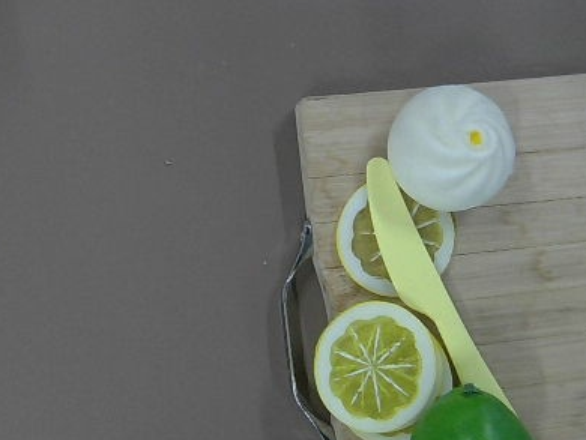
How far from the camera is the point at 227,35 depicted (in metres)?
0.35

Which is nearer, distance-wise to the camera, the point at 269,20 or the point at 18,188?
the point at 18,188

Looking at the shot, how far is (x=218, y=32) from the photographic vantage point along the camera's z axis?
35.4 cm

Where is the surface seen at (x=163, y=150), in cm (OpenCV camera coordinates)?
(-6.5, -3.5, 34.6)

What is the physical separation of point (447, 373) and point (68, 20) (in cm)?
25.3

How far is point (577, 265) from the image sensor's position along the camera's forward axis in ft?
1.18

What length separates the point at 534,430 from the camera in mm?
353

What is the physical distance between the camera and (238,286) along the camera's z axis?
0.35m

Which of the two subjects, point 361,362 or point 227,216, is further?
point 227,216

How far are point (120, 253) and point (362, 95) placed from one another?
0.14 metres

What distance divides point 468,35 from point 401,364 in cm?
17.7

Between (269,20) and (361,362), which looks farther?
(269,20)

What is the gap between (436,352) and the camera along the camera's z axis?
0.33 m

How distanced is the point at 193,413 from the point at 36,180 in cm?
13.7

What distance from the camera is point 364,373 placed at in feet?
1.06

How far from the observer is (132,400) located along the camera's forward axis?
0.34 meters

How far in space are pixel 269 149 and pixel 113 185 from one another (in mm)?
80

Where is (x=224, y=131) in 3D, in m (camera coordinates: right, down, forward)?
(-0.035, -0.045, 0.352)

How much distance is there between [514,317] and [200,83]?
7.69 inches

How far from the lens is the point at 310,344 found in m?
0.35

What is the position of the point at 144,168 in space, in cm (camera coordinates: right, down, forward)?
(-7.4, -2.5, 34.4)
